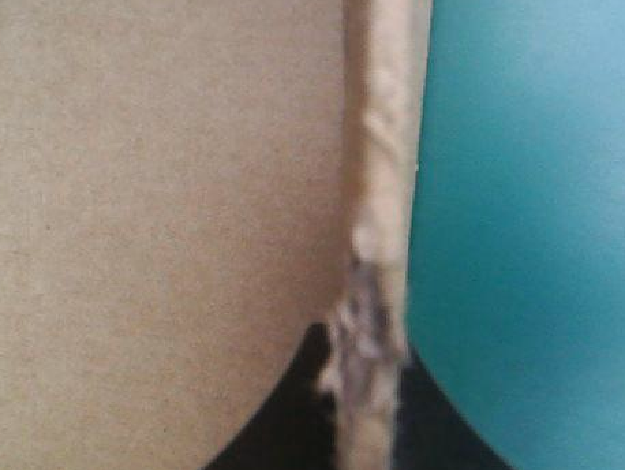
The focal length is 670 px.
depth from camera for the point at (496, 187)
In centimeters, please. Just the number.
15.7
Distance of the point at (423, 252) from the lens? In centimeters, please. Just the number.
16.4
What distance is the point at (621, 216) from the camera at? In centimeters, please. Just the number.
15.1
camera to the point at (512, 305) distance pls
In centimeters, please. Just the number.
16.0
